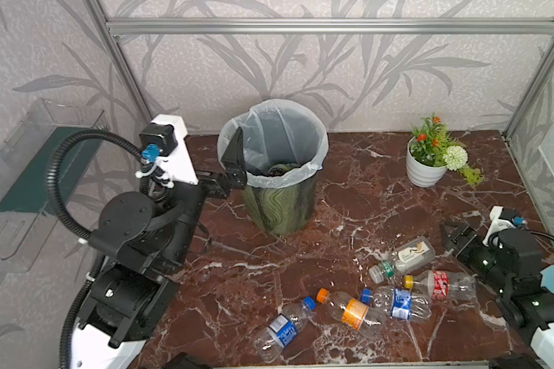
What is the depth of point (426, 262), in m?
0.94
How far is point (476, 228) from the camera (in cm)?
100.9
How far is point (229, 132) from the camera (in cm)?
87.1
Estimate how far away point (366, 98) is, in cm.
117.6
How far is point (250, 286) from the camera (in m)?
0.90
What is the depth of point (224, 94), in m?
1.16
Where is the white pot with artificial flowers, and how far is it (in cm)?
(432, 150), 99.5 cm
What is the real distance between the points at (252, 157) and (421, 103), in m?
0.57
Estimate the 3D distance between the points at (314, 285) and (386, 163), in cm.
44.9
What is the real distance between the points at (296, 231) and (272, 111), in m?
0.33
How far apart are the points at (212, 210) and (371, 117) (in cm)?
58.1
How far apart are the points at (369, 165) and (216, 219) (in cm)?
48.2
